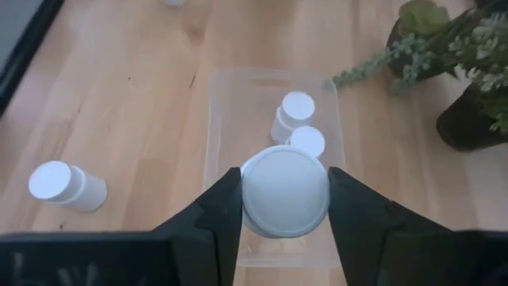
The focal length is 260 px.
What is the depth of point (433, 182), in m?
0.325
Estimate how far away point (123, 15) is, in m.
0.393
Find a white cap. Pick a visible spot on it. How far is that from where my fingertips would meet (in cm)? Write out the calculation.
Where the fingertips would meet: pixel (277, 186), depth: about 10.9 cm
White cap: pixel (284, 175), depth: about 9.3 cm
Ahead = object depth - fingertip depth = 9.3 - 10.9 = -1.6 cm
Right of the fingertips: about 0.1 cm
Down from the fingertips: about -0.7 cm
Straight-line distance = sqrt(ahead^2 + right^2 + down^2) = sqrt((-1.6)^2 + 0.1^2 + (-0.7)^2) = 1.7 cm
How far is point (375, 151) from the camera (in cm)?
33.5
